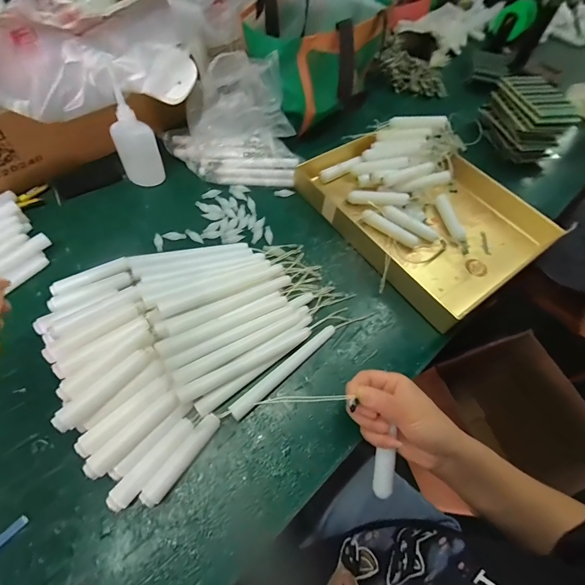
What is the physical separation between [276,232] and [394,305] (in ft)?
0.63

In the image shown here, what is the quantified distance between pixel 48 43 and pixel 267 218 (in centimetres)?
31.1

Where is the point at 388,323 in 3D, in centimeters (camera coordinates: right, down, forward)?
(12.2, 4.0, 41.9)

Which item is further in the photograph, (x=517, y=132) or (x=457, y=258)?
(x=517, y=132)

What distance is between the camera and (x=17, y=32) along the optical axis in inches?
14.40

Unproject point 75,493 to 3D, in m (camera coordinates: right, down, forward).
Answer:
(-0.199, 0.185, 0.301)

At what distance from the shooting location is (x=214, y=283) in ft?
1.27

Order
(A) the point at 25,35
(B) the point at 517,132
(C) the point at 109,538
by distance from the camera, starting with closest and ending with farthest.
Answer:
(C) the point at 109,538
(A) the point at 25,35
(B) the point at 517,132

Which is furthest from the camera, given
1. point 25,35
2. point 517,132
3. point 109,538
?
point 517,132

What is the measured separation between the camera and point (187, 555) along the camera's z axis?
284 millimetres

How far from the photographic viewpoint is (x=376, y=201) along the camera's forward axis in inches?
19.42

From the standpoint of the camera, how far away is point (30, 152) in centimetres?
44.4

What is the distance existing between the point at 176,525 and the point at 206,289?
0.23m

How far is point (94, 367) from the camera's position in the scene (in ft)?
1.00

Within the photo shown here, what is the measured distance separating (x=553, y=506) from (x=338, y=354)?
248 mm

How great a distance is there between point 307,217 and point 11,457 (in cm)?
43.5

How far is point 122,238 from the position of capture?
0.45 metres

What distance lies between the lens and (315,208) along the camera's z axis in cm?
50.0

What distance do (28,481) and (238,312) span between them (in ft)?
0.82

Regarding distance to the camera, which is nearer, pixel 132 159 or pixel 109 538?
pixel 109 538

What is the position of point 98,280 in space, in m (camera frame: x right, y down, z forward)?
(-0.234, -0.015, 0.397)

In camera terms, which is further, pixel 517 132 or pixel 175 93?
pixel 517 132

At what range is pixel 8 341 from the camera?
1.188ft
